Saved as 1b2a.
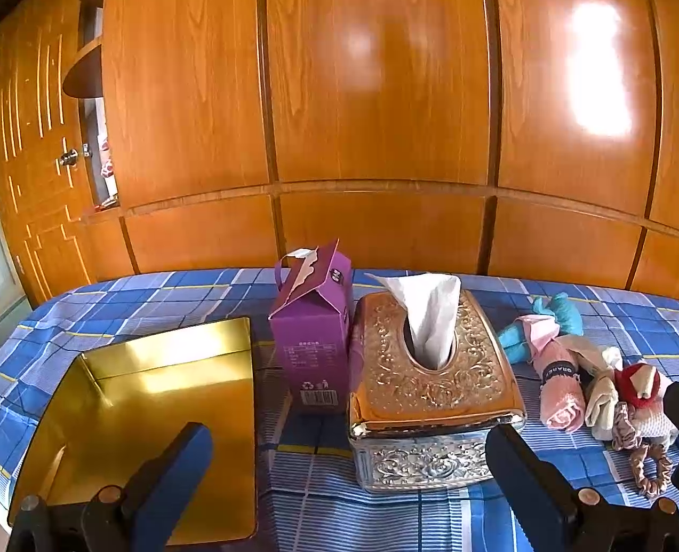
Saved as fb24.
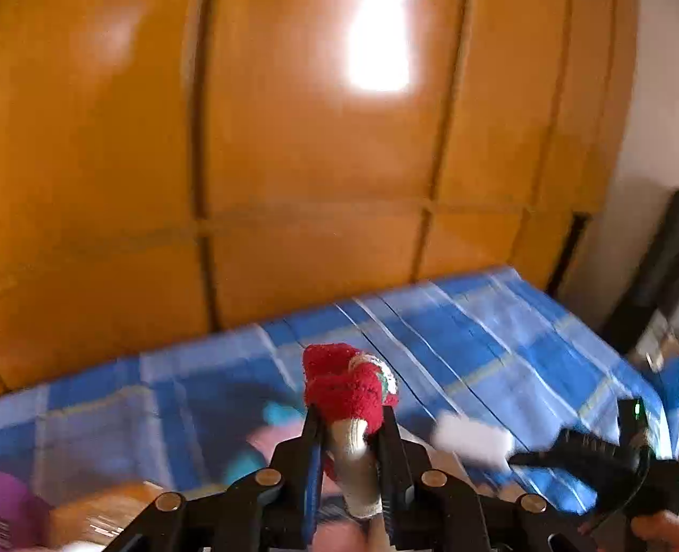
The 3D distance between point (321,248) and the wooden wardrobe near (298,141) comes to 17 centimeters.
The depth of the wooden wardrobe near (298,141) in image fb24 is 40 centimeters.
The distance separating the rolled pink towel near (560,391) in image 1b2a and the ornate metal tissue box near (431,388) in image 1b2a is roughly 18 centimeters.
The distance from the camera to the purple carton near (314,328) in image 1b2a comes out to 26 centimeters.
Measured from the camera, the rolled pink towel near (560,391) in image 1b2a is 26 centimeters away.
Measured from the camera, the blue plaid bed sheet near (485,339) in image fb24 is 51 centimeters away.
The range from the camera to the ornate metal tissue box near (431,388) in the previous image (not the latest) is 20 centimeters.
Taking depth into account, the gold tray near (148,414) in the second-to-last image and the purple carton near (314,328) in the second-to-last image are 24 centimeters apart.
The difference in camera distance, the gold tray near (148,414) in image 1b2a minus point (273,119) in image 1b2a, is -21 centimeters.
